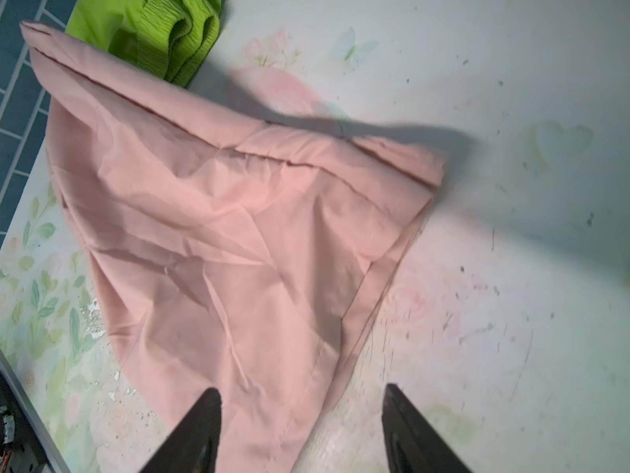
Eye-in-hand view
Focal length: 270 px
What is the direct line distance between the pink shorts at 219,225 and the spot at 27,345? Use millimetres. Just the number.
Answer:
415
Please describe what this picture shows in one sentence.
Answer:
A piece of pink fabric, possibly a garment, lies on a worn, pale surface with a faded floral pattern, with two dark gripper fingers visible at the bottom edge.
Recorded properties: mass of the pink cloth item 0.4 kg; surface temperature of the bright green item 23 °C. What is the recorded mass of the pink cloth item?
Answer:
0.4 kg
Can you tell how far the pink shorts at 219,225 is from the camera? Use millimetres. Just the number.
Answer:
286
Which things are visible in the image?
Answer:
A pink cloth item, a bright green textile item, a pale floral-patterned surface, a blue tiled area and two dark gripper fingers are visible.
